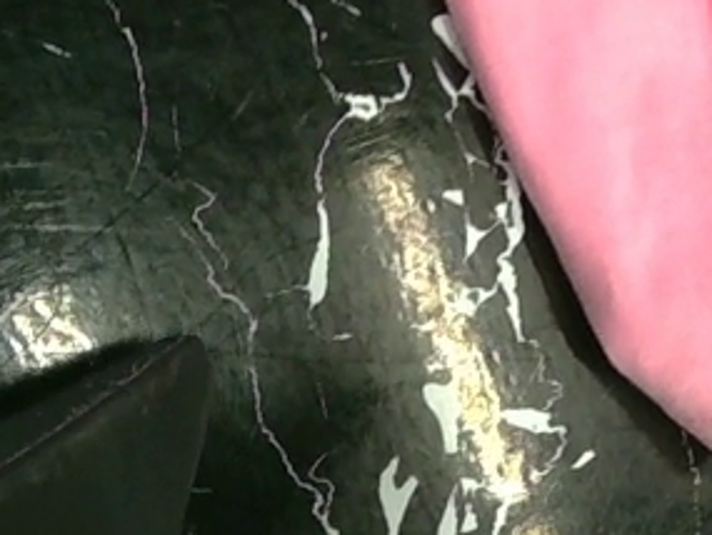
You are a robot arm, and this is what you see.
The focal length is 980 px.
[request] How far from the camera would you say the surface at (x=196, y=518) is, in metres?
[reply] 0.166 m
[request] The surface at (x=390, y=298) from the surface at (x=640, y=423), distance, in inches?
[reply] 2.6 in
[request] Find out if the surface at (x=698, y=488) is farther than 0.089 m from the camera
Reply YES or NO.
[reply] YES
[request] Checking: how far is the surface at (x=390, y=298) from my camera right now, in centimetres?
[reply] 18.5 cm
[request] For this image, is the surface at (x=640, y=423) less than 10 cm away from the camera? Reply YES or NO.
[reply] NO
